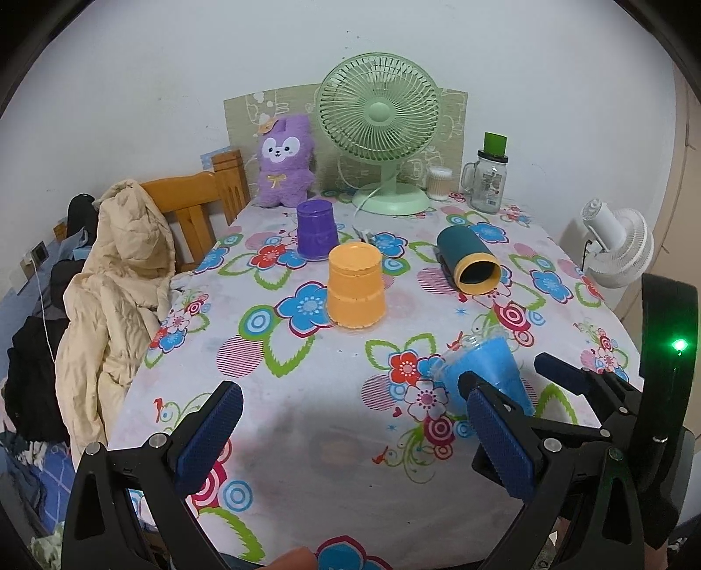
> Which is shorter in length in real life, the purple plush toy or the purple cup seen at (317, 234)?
the purple cup
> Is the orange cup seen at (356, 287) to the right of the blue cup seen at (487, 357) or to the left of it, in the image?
left
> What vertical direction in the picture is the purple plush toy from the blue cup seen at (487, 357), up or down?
up
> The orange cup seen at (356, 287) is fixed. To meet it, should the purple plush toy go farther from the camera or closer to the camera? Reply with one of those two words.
closer
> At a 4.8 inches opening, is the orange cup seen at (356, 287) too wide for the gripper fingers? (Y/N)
N
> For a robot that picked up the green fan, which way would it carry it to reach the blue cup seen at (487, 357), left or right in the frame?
right
